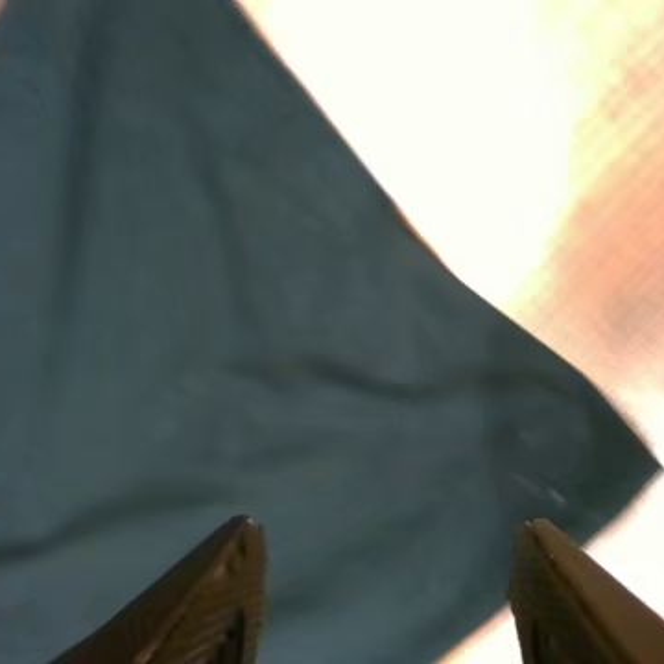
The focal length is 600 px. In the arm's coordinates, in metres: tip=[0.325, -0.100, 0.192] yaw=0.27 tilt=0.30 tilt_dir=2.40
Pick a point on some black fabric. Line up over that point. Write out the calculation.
Black fabric: at (146, 340)
Where the gripper would land: (455, 332)
Gap right in the picture ≈ -0.166 m
Gap up in the picture ≈ -0.012 m
Picture right, in the arm's axes = (cos(yaw), sin(yaw)) = (cos(0.27), sin(0.27)) = (0.964, 0.267)
Picture up, in the arm's axes = (-sin(yaw), cos(yaw)) = (-0.267, 0.964)
Move = gap right * picture right + gap up * picture up = -0.166 * (0.964, 0.267) + (-0.012) * (-0.267, 0.964) = (-0.157, -0.056) m
New position = tip + move = (0.325, -0.100) + (-0.157, -0.056) = (0.168, -0.156) m
Length of the move = sqrt((-0.157)^2 + (-0.056)^2) = 0.167 m
Lined up already (within 0.02 m)? 0.167 >= 0.02, so no
